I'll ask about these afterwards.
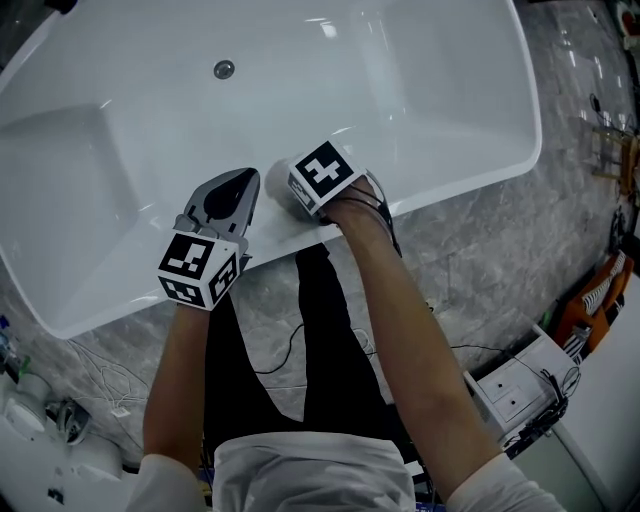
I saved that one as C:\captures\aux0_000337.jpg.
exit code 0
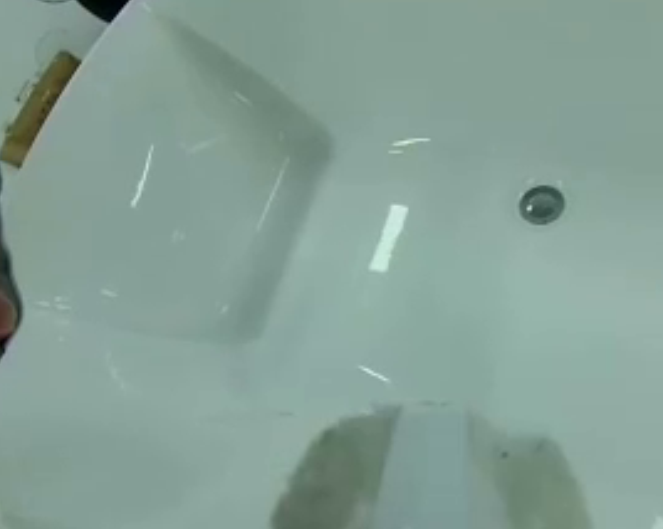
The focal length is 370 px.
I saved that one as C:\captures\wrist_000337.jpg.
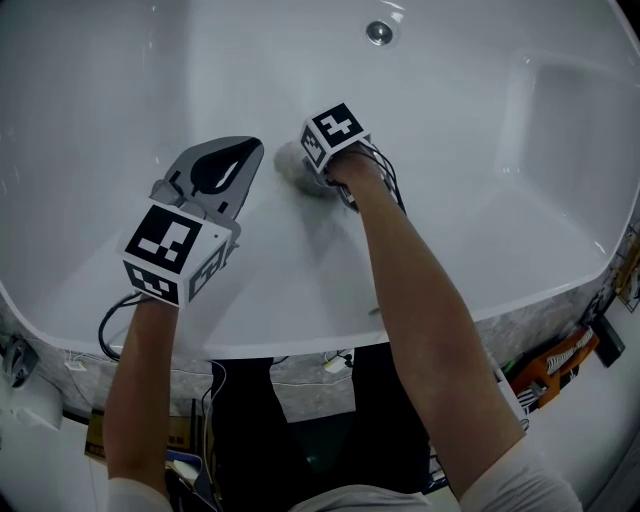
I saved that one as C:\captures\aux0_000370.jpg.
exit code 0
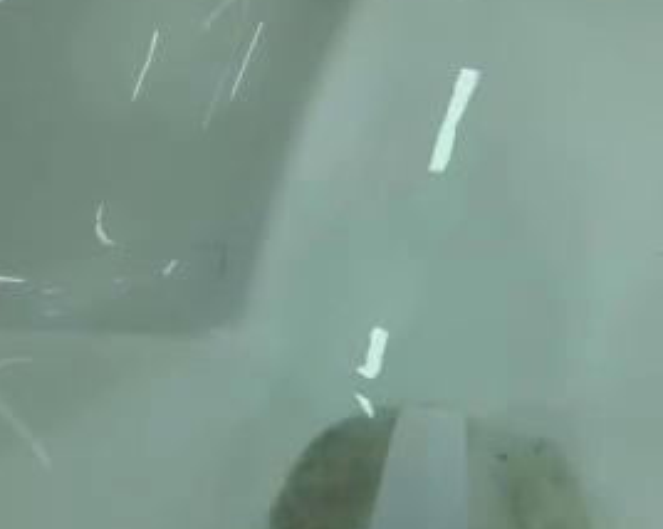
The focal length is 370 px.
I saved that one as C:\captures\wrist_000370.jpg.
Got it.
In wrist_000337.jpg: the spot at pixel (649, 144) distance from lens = 37.9 cm
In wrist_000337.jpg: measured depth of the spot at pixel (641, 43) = 30.7 cm
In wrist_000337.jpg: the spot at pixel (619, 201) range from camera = 41.2 cm
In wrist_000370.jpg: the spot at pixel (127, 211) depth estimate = 35.6 cm
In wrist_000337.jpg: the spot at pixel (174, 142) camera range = 73.5 cm
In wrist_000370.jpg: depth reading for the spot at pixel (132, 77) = 35.1 cm
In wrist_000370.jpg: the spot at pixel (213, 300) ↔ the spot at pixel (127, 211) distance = 12.1 cm
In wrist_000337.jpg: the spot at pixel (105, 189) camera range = 67.5 cm
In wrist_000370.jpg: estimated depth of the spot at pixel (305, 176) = 30.2 cm
